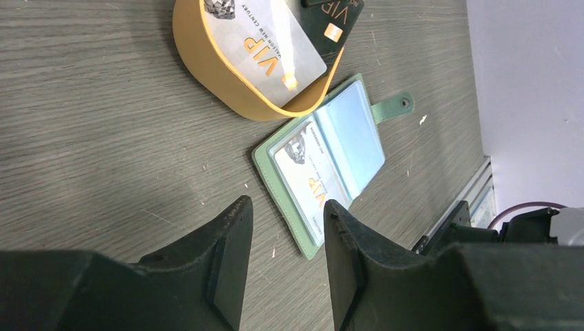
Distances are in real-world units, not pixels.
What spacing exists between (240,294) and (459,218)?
1.561 feet

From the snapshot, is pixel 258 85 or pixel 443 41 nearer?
pixel 258 85

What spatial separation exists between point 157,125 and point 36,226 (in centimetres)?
7.2

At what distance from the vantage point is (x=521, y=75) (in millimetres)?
561

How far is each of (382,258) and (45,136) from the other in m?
0.15

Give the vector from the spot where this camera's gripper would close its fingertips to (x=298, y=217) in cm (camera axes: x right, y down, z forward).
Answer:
(0.8, 2.1, 8.2)

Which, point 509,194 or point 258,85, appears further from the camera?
point 509,194

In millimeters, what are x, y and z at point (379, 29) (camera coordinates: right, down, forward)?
(101, -158, 338)

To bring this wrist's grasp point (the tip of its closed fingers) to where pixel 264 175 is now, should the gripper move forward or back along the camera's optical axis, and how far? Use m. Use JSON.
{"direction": "forward", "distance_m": 0.060}

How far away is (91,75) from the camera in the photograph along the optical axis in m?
0.15

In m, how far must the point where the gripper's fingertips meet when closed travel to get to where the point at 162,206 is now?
0.07

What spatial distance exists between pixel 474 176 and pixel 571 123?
190mm

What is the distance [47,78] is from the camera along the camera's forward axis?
134 millimetres

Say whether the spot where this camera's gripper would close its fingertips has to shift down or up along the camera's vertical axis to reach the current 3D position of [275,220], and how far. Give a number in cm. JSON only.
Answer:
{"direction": "down", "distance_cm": 2.2}

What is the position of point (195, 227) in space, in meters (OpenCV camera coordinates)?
(-0.059, 0.037, 0.182)

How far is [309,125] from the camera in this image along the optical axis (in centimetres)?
24.1

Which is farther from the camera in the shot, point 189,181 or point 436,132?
point 436,132

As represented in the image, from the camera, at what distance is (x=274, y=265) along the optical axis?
0.740ft

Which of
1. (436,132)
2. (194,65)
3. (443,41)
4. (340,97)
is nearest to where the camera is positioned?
(194,65)

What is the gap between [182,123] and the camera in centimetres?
17.8

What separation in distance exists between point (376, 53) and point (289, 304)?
0.897 ft

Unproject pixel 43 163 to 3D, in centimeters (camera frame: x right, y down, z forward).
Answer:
(-11.2, -0.2, 13.3)

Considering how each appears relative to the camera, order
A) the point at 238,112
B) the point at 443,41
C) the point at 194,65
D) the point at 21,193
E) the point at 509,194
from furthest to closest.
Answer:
1. the point at 509,194
2. the point at 443,41
3. the point at 238,112
4. the point at 194,65
5. the point at 21,193

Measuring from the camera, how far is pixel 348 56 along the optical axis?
295 millimetres

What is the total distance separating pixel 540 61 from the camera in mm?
535

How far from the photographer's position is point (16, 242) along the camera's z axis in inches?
4.97
